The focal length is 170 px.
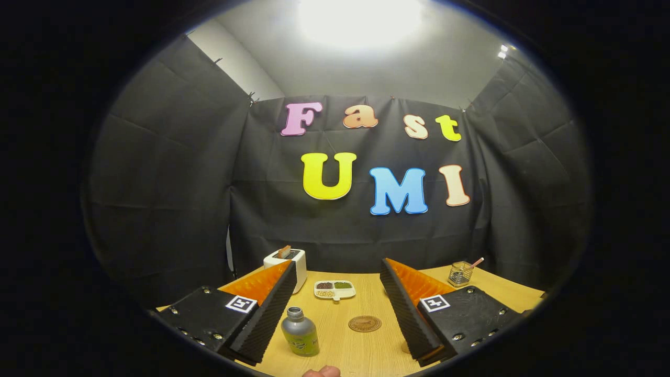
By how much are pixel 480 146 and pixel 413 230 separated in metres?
0.99

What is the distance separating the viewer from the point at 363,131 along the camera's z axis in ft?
3.41

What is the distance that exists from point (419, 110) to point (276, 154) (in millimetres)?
1133

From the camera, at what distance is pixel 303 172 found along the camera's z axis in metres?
0.97

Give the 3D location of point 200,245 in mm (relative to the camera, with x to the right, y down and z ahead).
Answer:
(-732, 303, 643)

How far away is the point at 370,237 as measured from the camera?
901mm

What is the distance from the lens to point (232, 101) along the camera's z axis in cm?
88.2

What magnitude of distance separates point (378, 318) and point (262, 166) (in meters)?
1.05

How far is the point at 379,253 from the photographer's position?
88.2 cm

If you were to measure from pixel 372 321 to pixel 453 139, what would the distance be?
1.37 m

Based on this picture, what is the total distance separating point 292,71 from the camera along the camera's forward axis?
68.09 inches

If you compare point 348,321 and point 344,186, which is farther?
point 344,186

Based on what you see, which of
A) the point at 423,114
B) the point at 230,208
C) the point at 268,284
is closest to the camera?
the point at 268,284

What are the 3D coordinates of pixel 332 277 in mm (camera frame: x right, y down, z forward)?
(-36, 447, 730)

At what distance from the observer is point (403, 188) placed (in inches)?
38.03

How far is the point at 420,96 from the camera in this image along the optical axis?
1.77 metres
